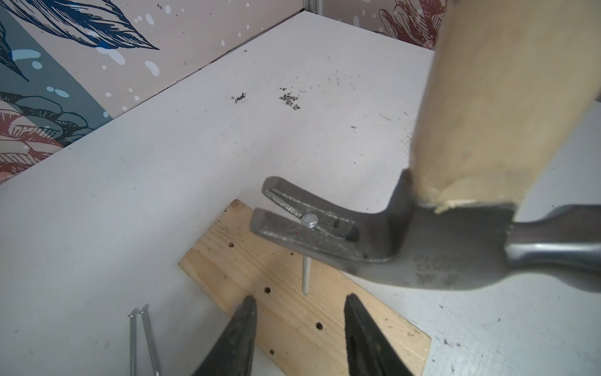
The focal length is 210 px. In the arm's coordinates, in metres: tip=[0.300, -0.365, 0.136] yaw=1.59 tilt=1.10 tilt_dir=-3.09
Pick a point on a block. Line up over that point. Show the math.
Block: at (293, 332)
Going straight down, the gripper lands at: (306, 321)
Error right in the image ≈ -0.009 m
Error up in the image ≈ -0.006 m
Image right, in the arm's axes = (cos(yaw), sin(yaw)) = (cos(1.59), sin(1.59)) = (-0.019, 1.000)
Image up, in the arm's axes = (-sin(yaw), cos(yaw)) = (-1.000, -0.019)
Move = error right × image right + error up × image up = -0.009 × (-0.019, 1.000) + (-0.006) × (-1.000, -0.019) = (0.006, -0.009) m
Target = tip + move = (0.300, -0.365) + (0.006, -0.009) = (0.306, -0.374) m
Length of the move = √(0.006² + (-0.009)²) = 0.011 m
Lined up already (within 0.02 m)? 0.011 < 0.02, so yes
